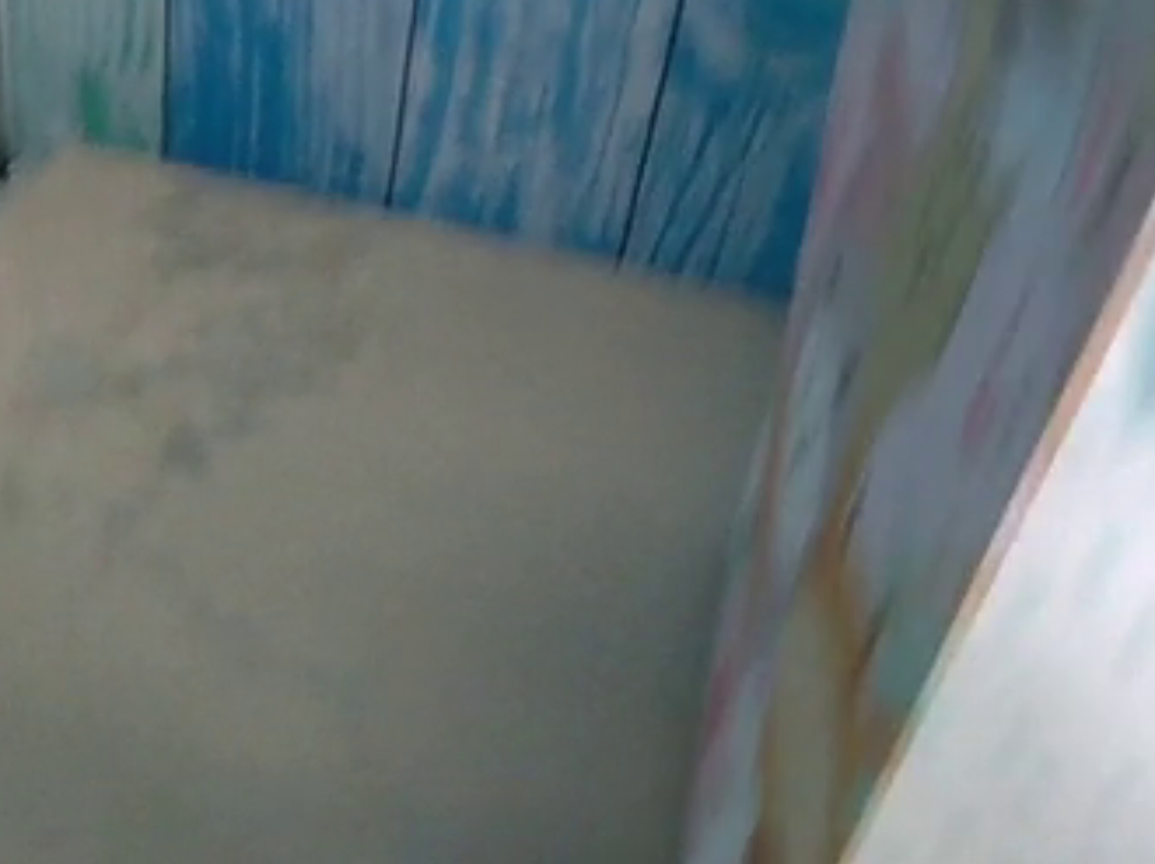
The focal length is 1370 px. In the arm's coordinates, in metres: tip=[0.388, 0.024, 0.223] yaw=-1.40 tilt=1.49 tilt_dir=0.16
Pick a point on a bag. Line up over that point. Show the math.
Bag: pixel (1104, 313)
Spot straight below the gripper: below the picture
Offset right in the picture ~ 0.047 m
Offset up in the picture ~ 0.041 m
Picture right, in the arm's axes = (cos(yaw), sin(yaw)) = (cos(-1.40), sin(-1.40)) = (0.170, -0.985)
Picture up, in the arm's axes = (-sin(yaw), cos(yaw)) = (0.985, 0.170)
Move = offset right * picture right + offset up * picture up = 0.047 * (0.170, -0.985) + 0.041 * (0.985, 0.170) = (0.048, -0.039) m
New position = tip + move = (0.388, 0.024) + (0.048, -0.039) = (0.436, -0.015) m
Length of the move = sqrt(0.048**2 + (-0.039)**2) = 0.062 m
Lined up already (within 0.02 m)? 0.062 >= 0.02, so no
